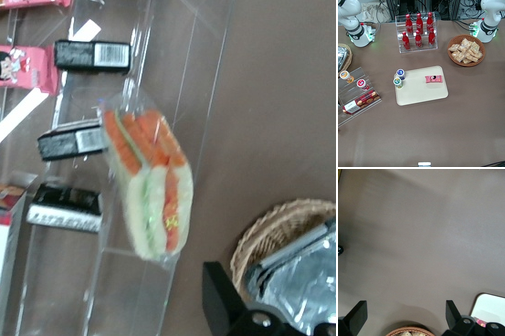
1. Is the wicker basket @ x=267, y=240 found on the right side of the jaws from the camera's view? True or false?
true
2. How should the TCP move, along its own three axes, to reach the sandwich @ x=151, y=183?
27 millimetres to the right / 16 millimetres up / 90 millimetres forward
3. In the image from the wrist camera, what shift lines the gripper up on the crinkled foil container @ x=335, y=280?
289 millimetres to the right / 166 millimetres down
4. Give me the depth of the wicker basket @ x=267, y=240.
479 millimetres
